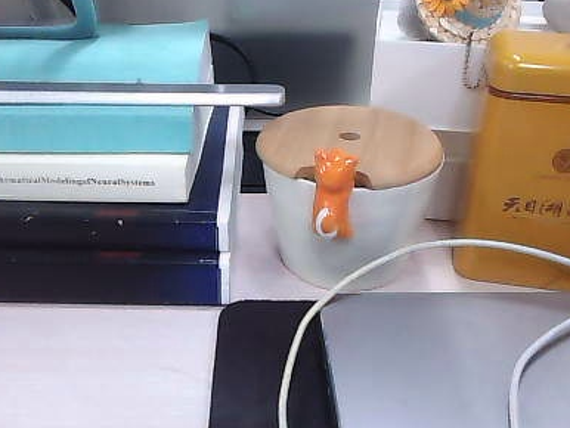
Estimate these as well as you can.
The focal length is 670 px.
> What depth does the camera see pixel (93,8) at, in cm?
about 47.5 centimeters
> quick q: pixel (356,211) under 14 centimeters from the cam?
no
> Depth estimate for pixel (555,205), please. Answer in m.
about 0.379 meters
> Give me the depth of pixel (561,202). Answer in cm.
about 37.7 centimeters
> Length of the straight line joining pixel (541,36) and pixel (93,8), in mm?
about 297 millimeters
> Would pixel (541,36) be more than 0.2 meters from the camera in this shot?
yes
